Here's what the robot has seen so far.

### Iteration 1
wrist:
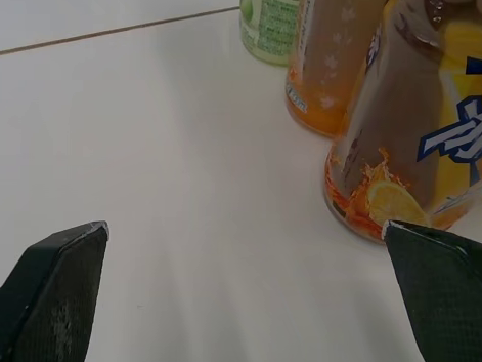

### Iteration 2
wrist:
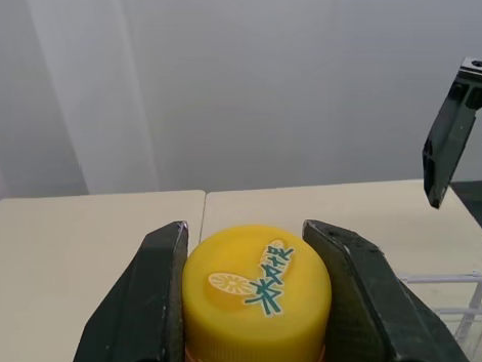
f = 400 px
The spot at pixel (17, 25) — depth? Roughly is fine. Around 66 centimetres
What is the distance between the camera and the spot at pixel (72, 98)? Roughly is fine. Around 76 centimetres
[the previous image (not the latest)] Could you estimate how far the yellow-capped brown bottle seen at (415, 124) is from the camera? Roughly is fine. Around 13 centimetres
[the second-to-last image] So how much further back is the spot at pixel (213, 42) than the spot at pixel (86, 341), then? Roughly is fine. Around 19 centimetres
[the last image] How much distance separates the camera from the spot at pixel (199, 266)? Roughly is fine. Around 8 centimetres
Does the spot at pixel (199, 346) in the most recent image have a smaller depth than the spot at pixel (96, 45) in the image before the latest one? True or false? True
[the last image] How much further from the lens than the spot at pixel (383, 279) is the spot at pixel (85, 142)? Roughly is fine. Around 73 centimetres
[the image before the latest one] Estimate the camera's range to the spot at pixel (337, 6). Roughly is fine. Around 17 centimetres
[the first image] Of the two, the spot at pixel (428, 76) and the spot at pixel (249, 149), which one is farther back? The spot at pixel (249, 149)
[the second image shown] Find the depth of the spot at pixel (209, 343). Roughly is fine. Around 7 centimetres
